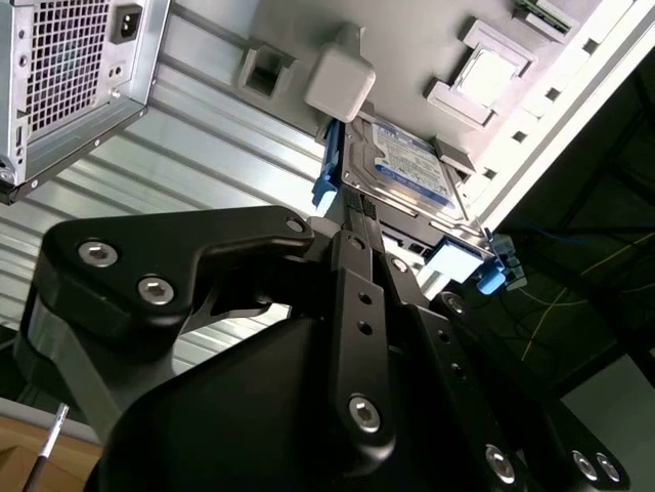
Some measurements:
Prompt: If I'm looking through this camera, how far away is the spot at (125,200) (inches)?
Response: Estimated at 16.0 in.

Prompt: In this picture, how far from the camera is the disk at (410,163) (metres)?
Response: 0.278 m from the camera.

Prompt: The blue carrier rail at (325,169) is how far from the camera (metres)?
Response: The camera is 0.227 m from the blue carrier rail at (325,169).

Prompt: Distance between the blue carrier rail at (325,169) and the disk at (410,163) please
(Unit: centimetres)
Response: It comes to 7.8 cm.

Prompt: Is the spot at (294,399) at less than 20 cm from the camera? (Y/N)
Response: Y

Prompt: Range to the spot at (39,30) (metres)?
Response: Approximately 0.202 m.

